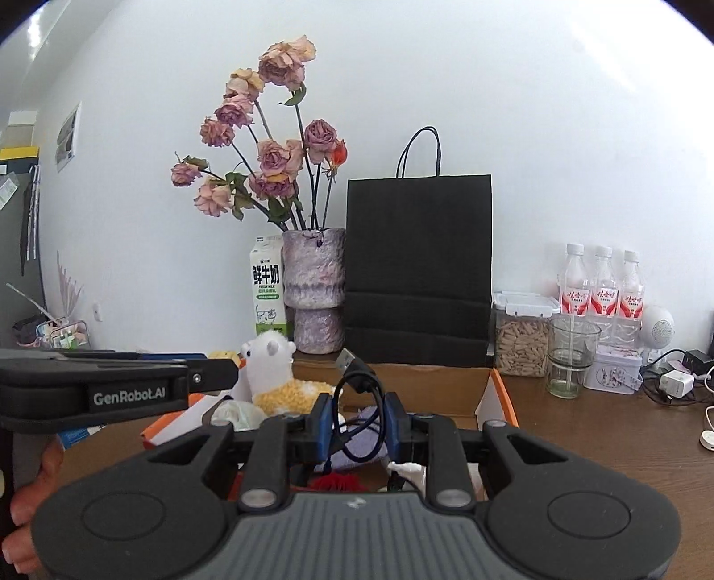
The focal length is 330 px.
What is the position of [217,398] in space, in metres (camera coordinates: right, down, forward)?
(-0.166, 0.089, 0.361)

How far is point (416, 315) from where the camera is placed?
1.801 ft

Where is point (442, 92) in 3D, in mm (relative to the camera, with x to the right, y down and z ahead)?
(164, -448, 518)

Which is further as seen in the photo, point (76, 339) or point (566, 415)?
point (76, 339)

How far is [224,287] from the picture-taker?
845mm

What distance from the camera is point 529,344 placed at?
1.603 ft

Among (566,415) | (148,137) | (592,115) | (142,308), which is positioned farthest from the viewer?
(142,308)

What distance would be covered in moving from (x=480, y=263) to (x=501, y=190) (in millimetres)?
178

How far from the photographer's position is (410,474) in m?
0.238

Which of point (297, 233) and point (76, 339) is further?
point (76, 339)

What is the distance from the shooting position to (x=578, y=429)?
345 mm

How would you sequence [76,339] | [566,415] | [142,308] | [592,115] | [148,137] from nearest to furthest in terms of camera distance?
1. [566,415]
2. [592,115]
3. [148,137]
4. [142,308]
5. [76,339]

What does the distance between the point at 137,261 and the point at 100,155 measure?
59.1cm

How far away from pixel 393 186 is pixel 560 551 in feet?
1.823

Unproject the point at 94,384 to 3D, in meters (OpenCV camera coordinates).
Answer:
(-0.084, 0.020, 0.080)

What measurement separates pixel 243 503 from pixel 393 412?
6.7cm

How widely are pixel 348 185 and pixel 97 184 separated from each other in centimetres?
125.3

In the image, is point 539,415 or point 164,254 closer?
point 539,415

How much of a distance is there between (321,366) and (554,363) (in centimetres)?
34.0

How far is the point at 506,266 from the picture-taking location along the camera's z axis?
0.572 m

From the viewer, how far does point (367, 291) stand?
0.573 meters

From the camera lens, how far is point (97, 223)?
1059mm

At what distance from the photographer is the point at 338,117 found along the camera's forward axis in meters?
0.607
